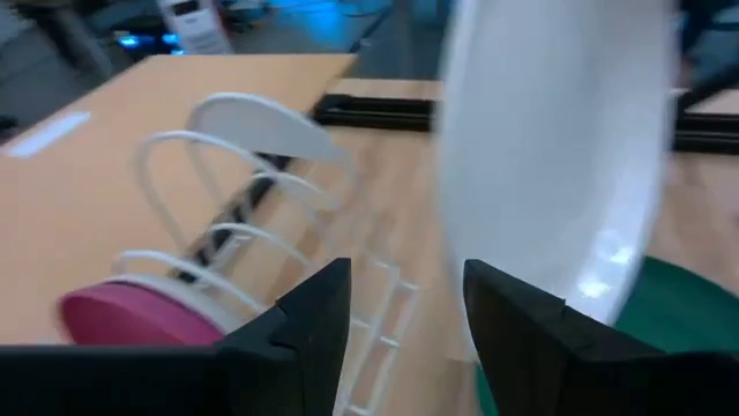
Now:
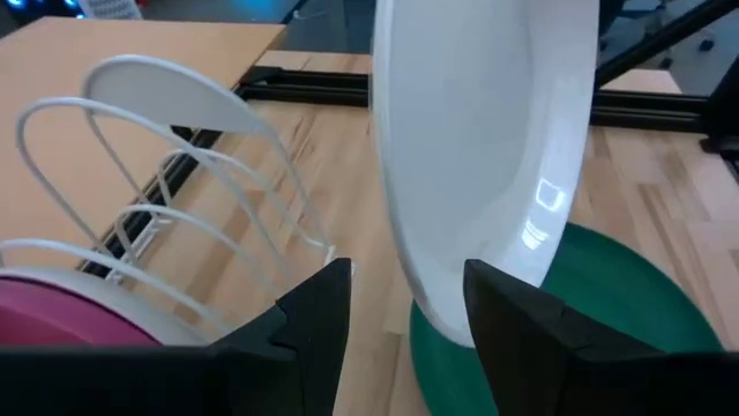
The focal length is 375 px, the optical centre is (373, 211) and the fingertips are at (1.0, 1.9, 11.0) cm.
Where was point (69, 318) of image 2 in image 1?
[170, 320]
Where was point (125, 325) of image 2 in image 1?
[205, 327]
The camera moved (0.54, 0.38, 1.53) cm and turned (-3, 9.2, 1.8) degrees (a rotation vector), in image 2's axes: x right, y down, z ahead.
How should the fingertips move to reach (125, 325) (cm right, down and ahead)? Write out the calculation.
Match in image 1: (205, 327)
Lens distortion: small
Corrected for the turn = (205, 327) rotated by (3, -9.2, -1.8) degrees = (134, 322)
Parallax in x = 134 - 125 = 9 px, too small to triangulate
Depth ≈ 20.2 cm
Right of the camera ≈ -13.5 cm
Down from the camera ≈ 6.2 cm
From the fingertips = (right, down, depth) - fingertips = (-13.5, 6.2, 20.2) - (1.0, 1.9, 11.0) = (-14.5, 4.3, 9.2) cm
Is that point where the fingertips would close? no
